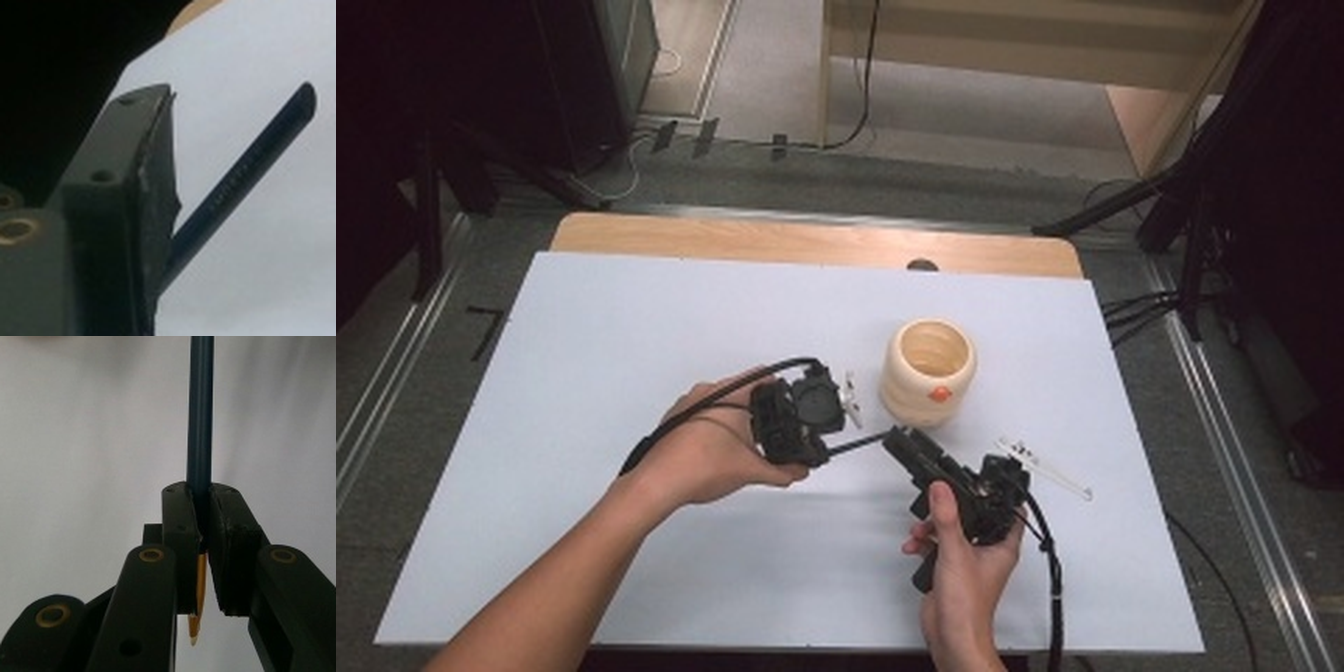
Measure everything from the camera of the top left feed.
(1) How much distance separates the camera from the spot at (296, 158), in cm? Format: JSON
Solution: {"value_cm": 28.5}
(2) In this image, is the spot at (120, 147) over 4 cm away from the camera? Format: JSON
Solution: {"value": true}
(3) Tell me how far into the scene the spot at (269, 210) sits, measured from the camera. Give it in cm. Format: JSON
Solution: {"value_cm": 28.0}
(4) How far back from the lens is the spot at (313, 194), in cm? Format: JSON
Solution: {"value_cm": 25.8}
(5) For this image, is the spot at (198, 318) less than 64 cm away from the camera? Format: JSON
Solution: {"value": true}
